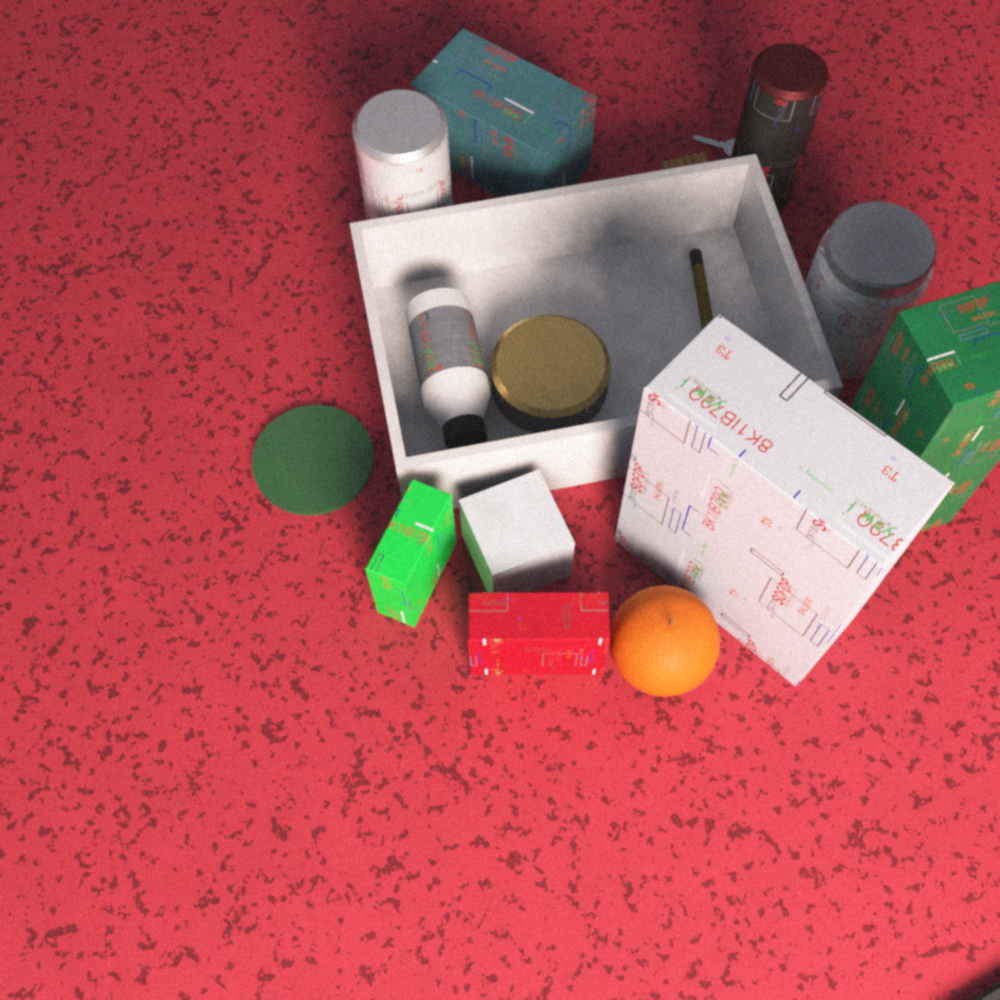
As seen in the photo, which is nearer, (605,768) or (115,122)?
(605,768)

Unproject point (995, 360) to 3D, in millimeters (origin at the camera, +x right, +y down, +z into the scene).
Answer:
(270, -76, 672)

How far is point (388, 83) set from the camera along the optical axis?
1.030m

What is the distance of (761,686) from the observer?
80.7 centimetres

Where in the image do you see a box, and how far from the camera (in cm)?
(508, 118), 91.3 cm

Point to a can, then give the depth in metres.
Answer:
[549,373], 0.865 metres

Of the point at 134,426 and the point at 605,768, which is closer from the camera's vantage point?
the point at 605,768

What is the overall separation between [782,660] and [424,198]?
408 millimetres

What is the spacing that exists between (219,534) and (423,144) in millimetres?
304

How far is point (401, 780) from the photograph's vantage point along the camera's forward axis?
30.83 inches

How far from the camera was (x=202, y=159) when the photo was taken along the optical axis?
997mm

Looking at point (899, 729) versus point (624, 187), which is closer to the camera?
point (899, 729)

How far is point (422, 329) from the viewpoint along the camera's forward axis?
34.33 inches

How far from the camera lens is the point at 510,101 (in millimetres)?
919

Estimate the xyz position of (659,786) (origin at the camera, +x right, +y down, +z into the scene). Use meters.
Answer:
(0.101, 0.181, 0.780)

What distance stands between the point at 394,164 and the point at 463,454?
0.697ft

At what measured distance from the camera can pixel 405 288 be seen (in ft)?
3.079

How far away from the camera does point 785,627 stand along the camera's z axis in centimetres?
75.2

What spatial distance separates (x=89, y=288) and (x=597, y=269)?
1.279 feet
